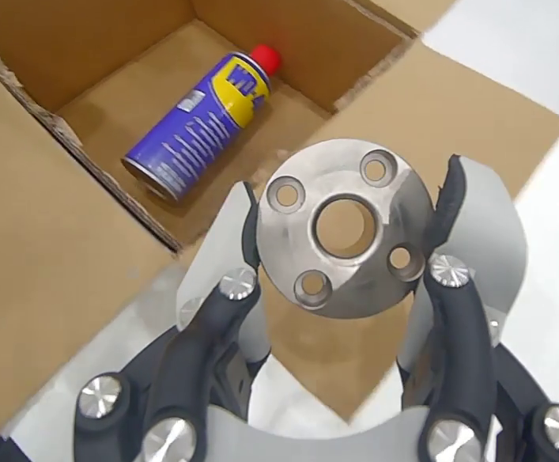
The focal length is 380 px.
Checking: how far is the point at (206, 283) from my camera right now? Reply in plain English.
The point at (206, 283) sits about 3.8 inches away.
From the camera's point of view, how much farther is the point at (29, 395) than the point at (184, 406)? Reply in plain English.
5.0 inches.
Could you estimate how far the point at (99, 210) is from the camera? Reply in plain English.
Close to 8.8 inches.
